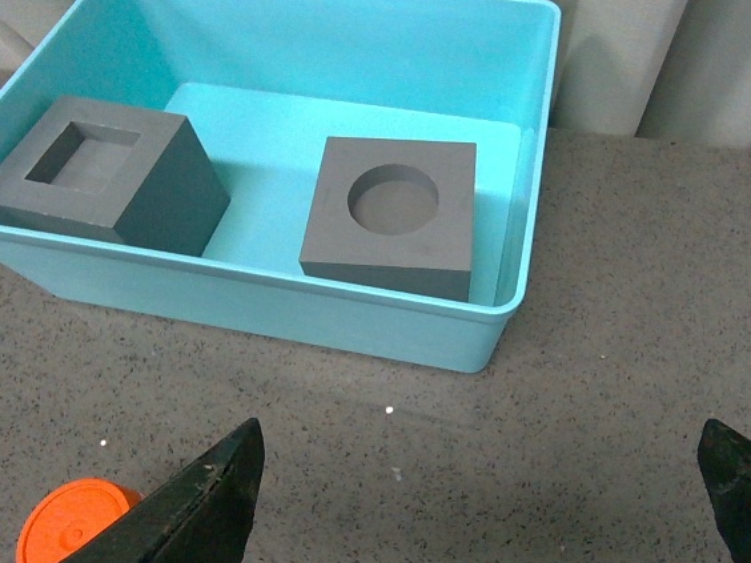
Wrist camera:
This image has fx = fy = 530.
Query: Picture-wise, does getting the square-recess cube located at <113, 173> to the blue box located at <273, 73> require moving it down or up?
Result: up
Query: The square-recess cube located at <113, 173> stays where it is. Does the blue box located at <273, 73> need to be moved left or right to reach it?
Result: left
